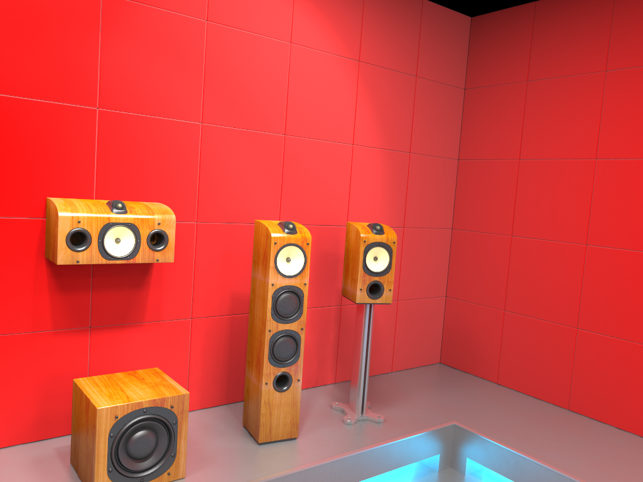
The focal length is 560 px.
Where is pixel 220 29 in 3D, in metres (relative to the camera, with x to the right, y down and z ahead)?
(-0.51, -1.06, 2.80)

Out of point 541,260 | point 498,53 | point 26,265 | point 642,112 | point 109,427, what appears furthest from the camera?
point 498,53

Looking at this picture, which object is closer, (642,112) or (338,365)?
(642,112)

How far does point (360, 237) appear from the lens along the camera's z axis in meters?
2.85

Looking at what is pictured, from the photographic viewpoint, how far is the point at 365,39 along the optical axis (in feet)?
11.0

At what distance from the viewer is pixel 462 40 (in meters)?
3.89

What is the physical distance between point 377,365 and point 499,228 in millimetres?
1235

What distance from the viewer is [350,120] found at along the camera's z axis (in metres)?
3.37

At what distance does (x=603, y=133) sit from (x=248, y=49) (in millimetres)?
2053

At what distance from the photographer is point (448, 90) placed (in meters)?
3.86

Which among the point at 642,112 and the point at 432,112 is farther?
the point at 432,112

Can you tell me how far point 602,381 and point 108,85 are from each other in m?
3.05

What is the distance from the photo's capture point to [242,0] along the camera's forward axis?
9.36 feet

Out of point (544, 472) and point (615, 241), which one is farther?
point (615, 241)

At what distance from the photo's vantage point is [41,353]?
2.46m

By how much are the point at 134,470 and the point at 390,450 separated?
123 cm

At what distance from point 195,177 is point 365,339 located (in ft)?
3.99

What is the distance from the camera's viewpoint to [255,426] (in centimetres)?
264

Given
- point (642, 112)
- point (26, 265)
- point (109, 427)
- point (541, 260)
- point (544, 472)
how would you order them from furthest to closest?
point (541, 260), point (642, 112), point (544, 472), point (26, 265), point (109, 427)

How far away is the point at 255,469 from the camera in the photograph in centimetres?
238

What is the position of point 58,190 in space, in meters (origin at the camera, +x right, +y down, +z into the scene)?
(-1.15, -0.22, 2.43)

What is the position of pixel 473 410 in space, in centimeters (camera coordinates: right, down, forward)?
(89, 99, 324)

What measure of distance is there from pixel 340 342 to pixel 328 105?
57.4 inches
